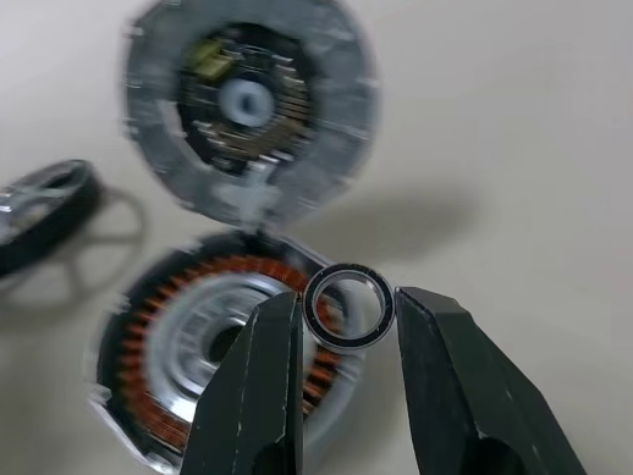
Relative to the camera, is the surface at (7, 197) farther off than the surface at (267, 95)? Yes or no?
yes
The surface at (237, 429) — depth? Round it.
0.06 m
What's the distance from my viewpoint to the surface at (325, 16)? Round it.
0.16 m
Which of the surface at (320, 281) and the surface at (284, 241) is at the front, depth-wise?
the surface at (320, 281)
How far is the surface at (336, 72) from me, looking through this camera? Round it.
0.16 m
